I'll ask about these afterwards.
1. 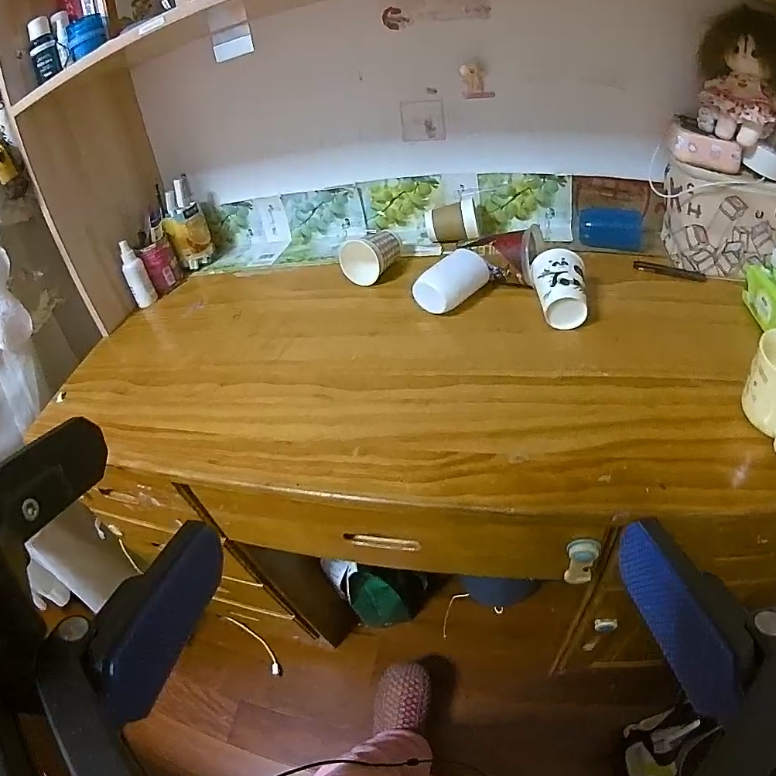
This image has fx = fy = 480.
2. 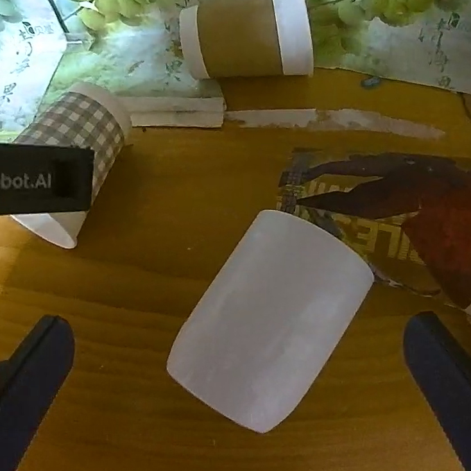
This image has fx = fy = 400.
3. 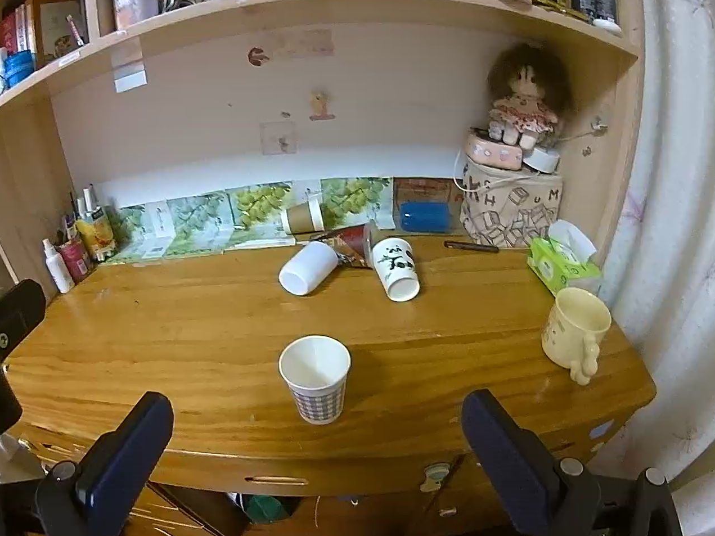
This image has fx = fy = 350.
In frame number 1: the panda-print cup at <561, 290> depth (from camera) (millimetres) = 523
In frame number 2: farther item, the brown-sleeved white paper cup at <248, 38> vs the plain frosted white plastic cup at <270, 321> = brown-sleeved white paper cup
